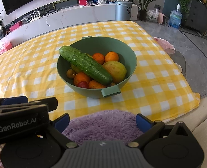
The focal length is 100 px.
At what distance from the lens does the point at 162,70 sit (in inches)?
12.76

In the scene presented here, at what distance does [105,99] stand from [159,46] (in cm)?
36.1

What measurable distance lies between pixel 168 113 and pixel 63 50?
0.319 meters

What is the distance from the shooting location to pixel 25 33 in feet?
4.355

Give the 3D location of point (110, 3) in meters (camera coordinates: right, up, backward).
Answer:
(0.118, 1.381, -1.399)

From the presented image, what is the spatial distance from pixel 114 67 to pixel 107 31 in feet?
1.069

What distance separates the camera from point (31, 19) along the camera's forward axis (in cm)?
129.3

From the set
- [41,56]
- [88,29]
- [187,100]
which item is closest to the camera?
[187,100]

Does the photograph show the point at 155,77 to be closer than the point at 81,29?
Yes

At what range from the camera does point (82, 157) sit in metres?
0.043

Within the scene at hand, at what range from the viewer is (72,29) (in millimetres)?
534

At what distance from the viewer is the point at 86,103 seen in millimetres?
261

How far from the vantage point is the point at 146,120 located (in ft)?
0.352

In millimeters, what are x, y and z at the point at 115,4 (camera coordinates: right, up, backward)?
(195, 1303, -1351)

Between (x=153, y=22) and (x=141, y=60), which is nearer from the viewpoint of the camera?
(x=141, y=60)

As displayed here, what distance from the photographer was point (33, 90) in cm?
29.1

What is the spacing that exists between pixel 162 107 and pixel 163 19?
212.3cm
